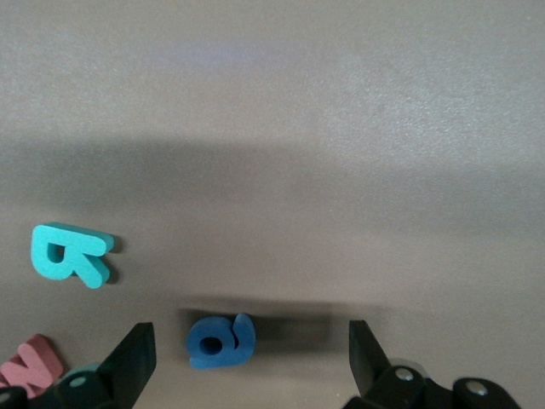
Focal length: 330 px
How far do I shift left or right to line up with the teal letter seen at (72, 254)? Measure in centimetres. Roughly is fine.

Left 8 centimetres

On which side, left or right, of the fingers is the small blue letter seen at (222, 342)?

Left

